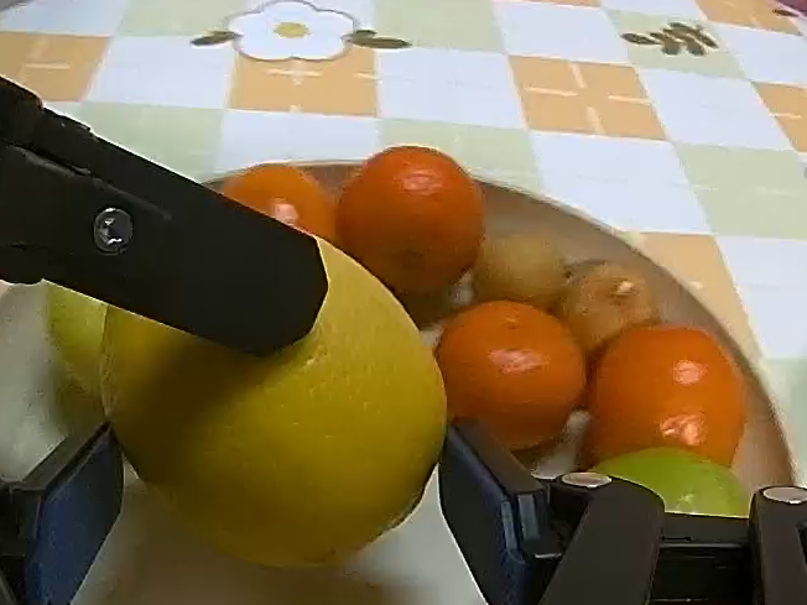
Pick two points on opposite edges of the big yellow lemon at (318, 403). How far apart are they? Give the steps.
Real size ≈ 4.6 cm
Opposite edges: (132, 465), (435, 365)
Apparent size = √((435 − 132)² + (465 − 365)²) = 319 px
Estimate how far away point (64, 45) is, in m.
0.373
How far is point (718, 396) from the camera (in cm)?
18.1
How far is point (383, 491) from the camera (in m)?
0.126
